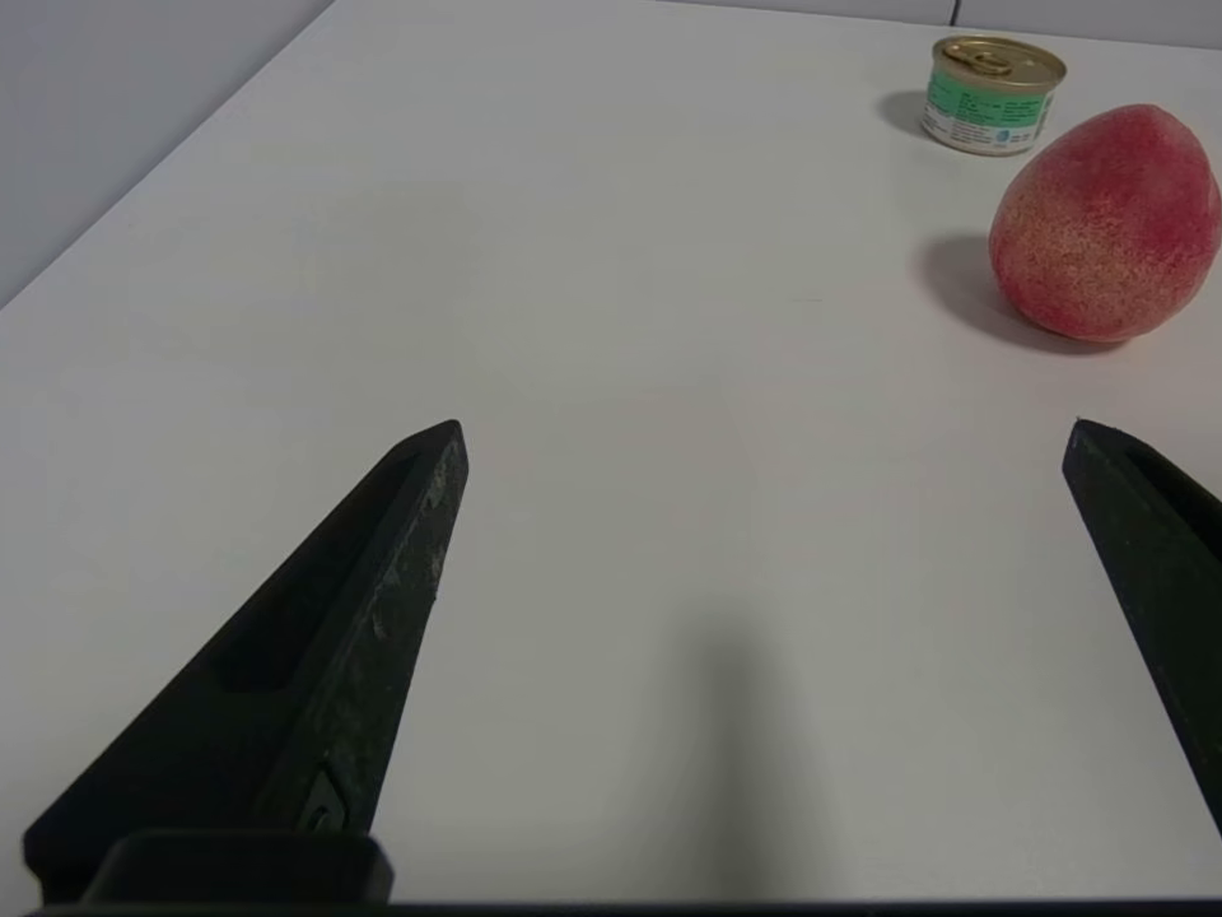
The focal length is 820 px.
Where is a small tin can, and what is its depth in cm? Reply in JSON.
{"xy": [992, 91], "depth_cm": 38.6}
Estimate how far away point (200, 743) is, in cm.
6.6
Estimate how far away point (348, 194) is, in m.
0.343
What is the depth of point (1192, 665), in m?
0.092
